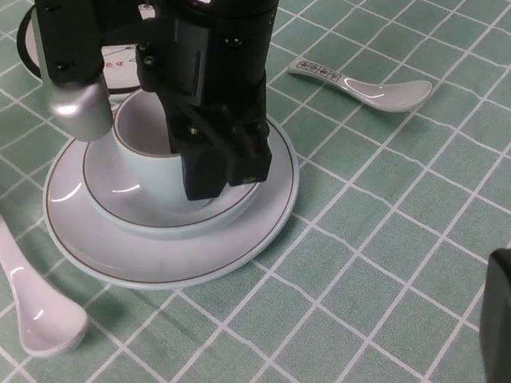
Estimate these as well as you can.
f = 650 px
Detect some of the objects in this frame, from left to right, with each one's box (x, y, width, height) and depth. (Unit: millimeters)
1. white plate: [44, 123, 255, 167]; 432 mm
2. white plate: [83, 134, 176, 106]; 449 mm
3. white ceramic spoon: [288, 59, 145, 54]; 528 mm

